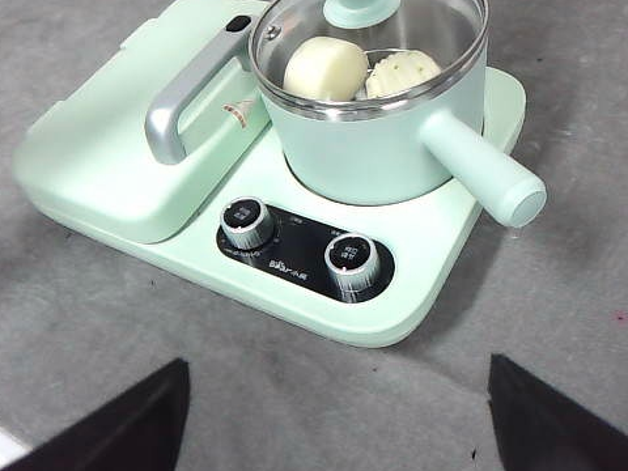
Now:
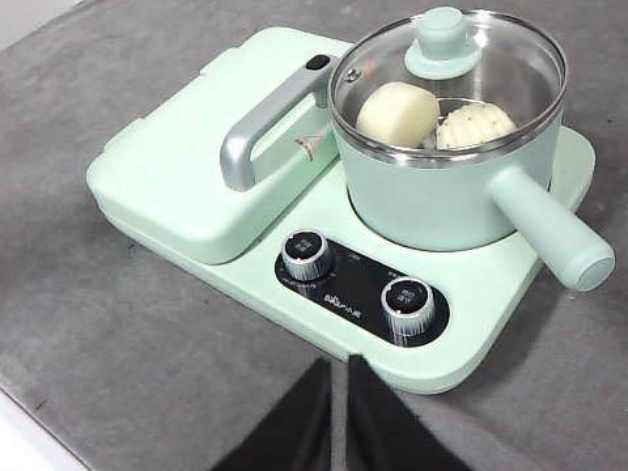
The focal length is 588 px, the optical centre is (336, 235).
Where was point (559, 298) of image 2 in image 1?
[502, 239]
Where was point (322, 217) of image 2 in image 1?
[259, 183]
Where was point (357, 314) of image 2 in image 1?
[304, 276]
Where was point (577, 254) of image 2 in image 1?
[509, 190]
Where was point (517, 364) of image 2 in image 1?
[467, 307]
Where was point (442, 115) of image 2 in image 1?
[371, 67]
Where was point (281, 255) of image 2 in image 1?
[222, 226]
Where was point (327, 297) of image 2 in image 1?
[272, 263]
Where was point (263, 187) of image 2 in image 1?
[195, 158]
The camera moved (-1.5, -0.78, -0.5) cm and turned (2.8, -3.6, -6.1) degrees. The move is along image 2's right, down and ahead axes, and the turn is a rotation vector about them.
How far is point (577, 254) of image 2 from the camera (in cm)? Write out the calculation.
Same point in image 1: (509, 190)
Lens distortion: small
Without the rotation = (509, 190) rotated by (-2.8, 3.6, 6.1) degrees = (552, 239)
Disparity in x = 552 - 577 = -25 px
Pixels from centre = 552 - 336 = 216 px
Depth = (focal length * move right - pixels from centre * move ahead) / disparity = (588 * (-1.5) - 216 * (-0.5)) / (-25) = (-882 - (-108)) / (-25) = -774 / (-25) = 31.0 cm
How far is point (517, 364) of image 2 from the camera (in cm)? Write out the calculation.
Same point in image 1: (467, 307)
Lens distortion: small
Without the rotation = (467, 307) rotated by (-2.8, 3.6, 6.1) degrees = (497, 354)
Disparity in x = 497 - 517 = -20 px
Pixels from centre = 497 - 336 = 161 px
Depth = (focal length * move right - pixels from centre * move ahead) / disparity = (588 * (-1.5) - 161 * (-0.5)) / (-20) = (-882 - (-80.5)) / (-20) = -801.5 / (-20) = 40.1 cm
